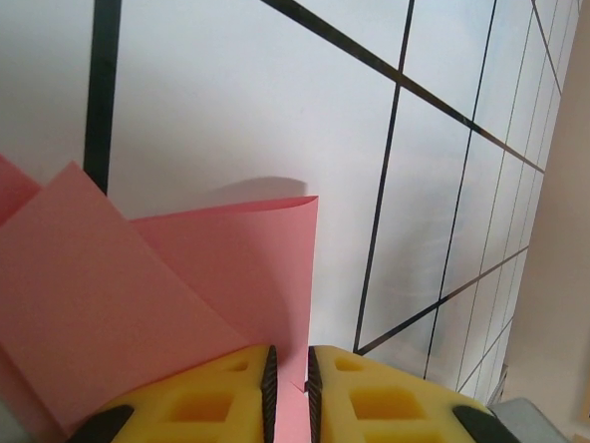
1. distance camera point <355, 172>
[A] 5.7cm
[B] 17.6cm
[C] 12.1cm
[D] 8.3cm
C
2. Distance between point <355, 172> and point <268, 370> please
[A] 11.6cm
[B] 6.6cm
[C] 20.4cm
B
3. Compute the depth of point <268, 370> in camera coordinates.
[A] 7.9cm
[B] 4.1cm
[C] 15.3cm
A
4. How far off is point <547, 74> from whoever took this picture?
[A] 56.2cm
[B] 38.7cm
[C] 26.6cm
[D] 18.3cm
B
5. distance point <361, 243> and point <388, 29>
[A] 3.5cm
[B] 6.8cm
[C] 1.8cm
B
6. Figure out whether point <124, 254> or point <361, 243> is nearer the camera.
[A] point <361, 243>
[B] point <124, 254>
B
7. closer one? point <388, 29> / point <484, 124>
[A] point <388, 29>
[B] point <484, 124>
A
